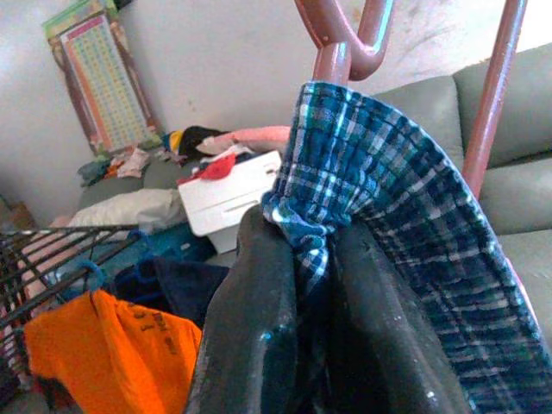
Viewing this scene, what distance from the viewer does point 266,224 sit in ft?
0.243

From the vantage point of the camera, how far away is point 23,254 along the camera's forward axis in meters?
1.071

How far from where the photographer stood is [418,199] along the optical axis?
0.081 meters

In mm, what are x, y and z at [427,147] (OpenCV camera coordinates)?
(33, -13, 77)

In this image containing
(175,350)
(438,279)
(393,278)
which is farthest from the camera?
(175,350)

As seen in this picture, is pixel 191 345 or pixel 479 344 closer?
pixel 479 344

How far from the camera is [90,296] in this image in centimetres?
72.6

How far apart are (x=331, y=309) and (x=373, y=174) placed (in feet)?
0.103

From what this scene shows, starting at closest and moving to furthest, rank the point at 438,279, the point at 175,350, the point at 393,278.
the point at 393,278 → the point at 438,279 → the point at 175,350

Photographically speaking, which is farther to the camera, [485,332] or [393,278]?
[485,332]

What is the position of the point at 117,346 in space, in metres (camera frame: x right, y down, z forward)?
(-0.327, 0.285, 0.708)

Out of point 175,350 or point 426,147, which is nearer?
point 426,147

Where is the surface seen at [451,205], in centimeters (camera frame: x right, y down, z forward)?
(4.0, 0.0, 8.0)

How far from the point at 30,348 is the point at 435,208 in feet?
2.999

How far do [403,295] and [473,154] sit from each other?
0.108 metres

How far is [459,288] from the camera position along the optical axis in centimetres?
8.8

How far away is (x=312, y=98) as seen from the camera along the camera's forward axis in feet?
0.244

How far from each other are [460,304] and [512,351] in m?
0.016

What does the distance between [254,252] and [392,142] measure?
1.54 inches

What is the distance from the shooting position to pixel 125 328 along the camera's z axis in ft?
2.395

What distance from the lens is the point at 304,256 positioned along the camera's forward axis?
0.069 metres

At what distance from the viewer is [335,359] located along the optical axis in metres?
0.064
